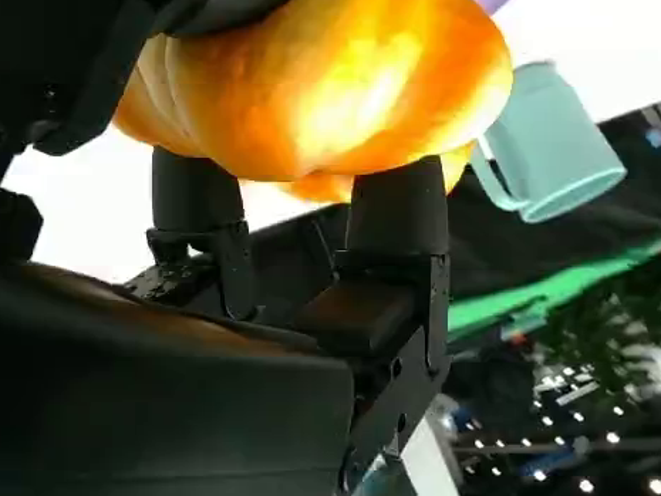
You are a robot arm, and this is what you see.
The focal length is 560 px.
### Let me know the depth of the surface at 313,245. [centimetres]
About 81.9 cm.

### What's the camera depth reading for the surface at 540,356? [centimetres]
About 399.5 cm.

### Tell me the depth offset from the surface at 657,12 to the surface at 491,363. [centimetres]
About 293.3 cm.

### I need to know which of the surface at 557,185 and the surface at 87,176 is farther from the camera.
The surface at 557,185.

### Distance of the surface at 478,368 from camera < 800 cm? True or false?
True.

### Estimate the real-world distance between the surface at 540,356 and the surface at 313,245. [centimetres]
About 362.3 cm.

